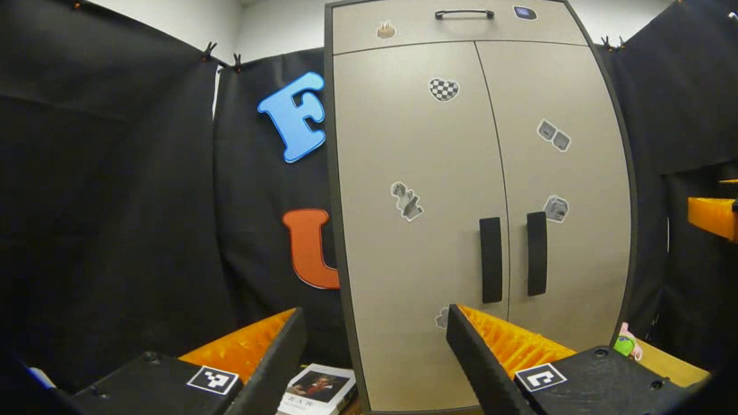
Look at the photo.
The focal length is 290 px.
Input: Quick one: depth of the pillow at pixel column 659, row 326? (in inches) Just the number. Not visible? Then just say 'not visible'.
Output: not visible
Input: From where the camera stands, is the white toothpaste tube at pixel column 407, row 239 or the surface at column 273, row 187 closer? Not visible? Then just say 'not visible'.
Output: not visible
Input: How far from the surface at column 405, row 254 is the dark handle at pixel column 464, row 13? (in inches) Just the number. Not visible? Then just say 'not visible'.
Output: 19.7
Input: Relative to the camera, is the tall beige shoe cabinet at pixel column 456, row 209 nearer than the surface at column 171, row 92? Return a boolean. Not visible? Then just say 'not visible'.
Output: true
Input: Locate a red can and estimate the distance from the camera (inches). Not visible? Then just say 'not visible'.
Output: not visible
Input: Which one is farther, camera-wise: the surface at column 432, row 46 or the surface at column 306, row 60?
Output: surface at column 306, row 60
